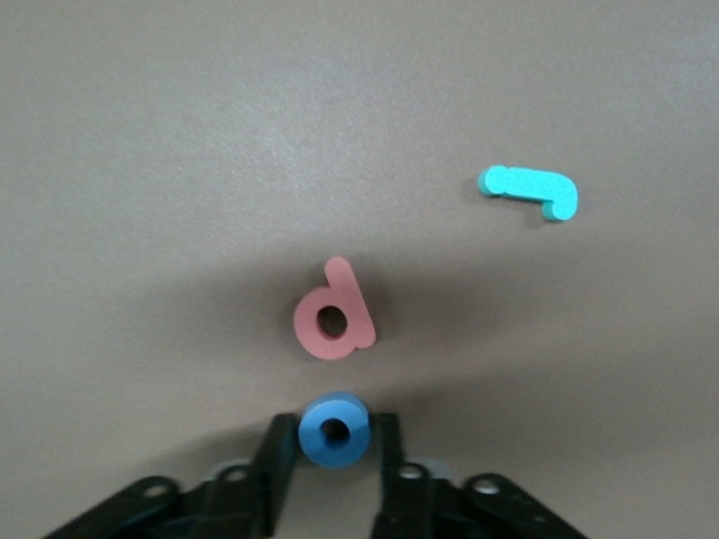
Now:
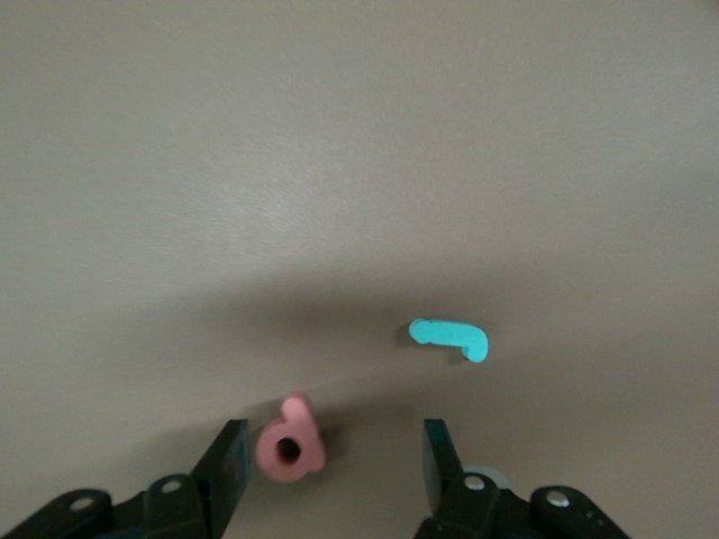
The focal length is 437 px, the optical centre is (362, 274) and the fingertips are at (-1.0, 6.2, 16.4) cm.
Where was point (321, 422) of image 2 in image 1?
[370, 294]
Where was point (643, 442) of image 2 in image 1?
out of view
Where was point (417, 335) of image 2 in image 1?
[489, 182]
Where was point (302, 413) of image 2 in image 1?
[347, 277]
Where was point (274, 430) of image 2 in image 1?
[315, 296]
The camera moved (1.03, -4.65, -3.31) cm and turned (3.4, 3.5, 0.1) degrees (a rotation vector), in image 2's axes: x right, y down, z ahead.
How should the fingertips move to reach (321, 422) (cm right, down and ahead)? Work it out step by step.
In image 1: (370, 294)
Lens distortion: small
With the camera's turn undone = (370, 294) rotated by (-3.4, -3.5, -0.1) degrees = (343, 320)
Disparity in y = 320 - 422 = -102 px
Pixels from centre = 320 - 274 = 46 px
Depth = (focal length * move down - pixels from centre * move ahead) / disparity = (437 * (-4.65) - 46 * (-3.31)) / (-102) = (-2032.05 - (-152.26)) / (-102) = -1879.79 / (-102) = 18.4 cm
Right of the camera = (x - centre x) * depth / focal length = (321 - 362) * 18.4 / 437 = -1.7 cm
Down from the camera = (y - centre y) * depth / focal length = (422 - 274) * 18.4 / 437 = 6.2 cm
From the fingertips = (right, down, depth) - fingertips = (-1.7, 6.2, 18.4) - (-1.0, 6.2, 16.4) = (-0.7, 0.0, 2.0) cm
Between the fingers? no
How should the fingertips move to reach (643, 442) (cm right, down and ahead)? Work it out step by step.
In image 1: out of view, so can't triangulate
Depth ≈ 20.0 cm
Right of the camera ≈ 13.0 cm
Down from the camera ≈ 7.8 cm
From the fingertips = (right, down, depth) - fingertips = (13.0, 7.8, 20.0) - (-1.0, 6.2, 16.4) = (14.0, 1.6, 3.6) cm
Between the fingers? no
